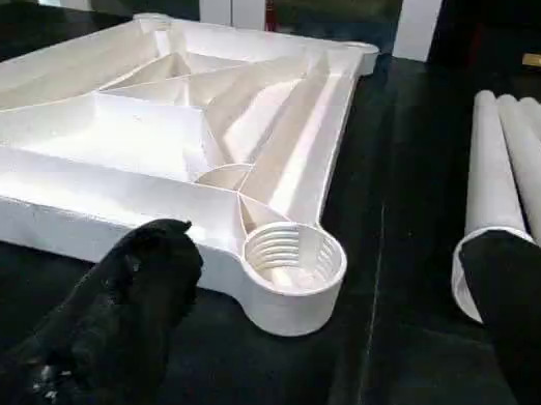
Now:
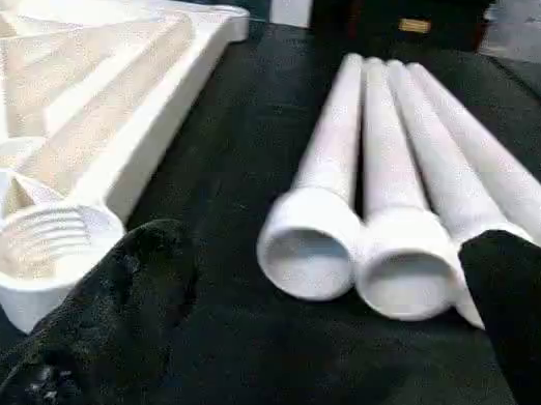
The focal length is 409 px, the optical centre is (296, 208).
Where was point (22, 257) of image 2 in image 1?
[256, 265]
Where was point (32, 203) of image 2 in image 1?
[251, 219]
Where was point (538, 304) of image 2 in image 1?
on the gripper
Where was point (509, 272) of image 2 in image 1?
on the gripper
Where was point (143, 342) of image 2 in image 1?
on the gripper
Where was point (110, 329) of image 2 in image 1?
on the gripper
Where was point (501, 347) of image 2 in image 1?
on the gripper
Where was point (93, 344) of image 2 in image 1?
on the gripper
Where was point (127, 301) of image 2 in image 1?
on the gripper
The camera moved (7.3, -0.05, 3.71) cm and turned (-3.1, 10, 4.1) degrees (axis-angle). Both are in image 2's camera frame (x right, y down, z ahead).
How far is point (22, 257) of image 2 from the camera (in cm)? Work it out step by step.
Same point in image 1: (256, 265)
Lens distortion: small
With the camera's turn undone = (256, 265) rotated by (3.1, -10, -4.1) degrees = (186, 249)
Shift in x = 186 - 22 = 164 px
Pixels from centre = 186 - 296 = -110 px
Depth = (focal length * move right - pixels from centre * move ahead) / shift = (409 * 7.3 - (-110) * 3.71) / 164 = (2985.7 - (-408.1)) / 164 = 3393.8 / 164 = 20.7 cm
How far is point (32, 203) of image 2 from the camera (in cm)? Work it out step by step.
Same point in image 1: (251, 219)
Lens distortion: small
With the camera's turn undone = (251, 219) rotated by (3.1, -10, -4.1) degrees = (177, 203)
Shift in x = 177 - 32 = 145 px
Pixels from centre = 177 - 296 = -119 px
Depth = (focal length * move right - pixels from centre * move ahead) / shift = (409 * 7.3 - (-119) * 3.71) / 145 = (2985.7 - (-441.49)) / 145 = 3427.19 / 145 = 23.6 cm
